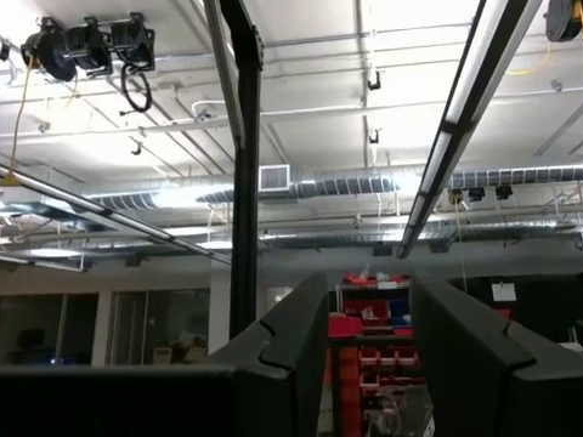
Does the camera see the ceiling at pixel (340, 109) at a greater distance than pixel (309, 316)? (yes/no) yes
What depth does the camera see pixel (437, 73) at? approximately 2.819 metres
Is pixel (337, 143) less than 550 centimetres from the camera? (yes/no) yes
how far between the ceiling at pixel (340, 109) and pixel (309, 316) approximately 3.254 metres
